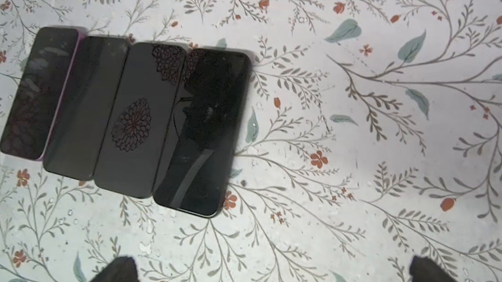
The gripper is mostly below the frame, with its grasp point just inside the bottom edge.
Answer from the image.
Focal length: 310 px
Q: Measure how far the glossy black phone located at (43,78) is from the gripper's fingertips. [centimeters] Return JSON.
A: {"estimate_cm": 38.6}
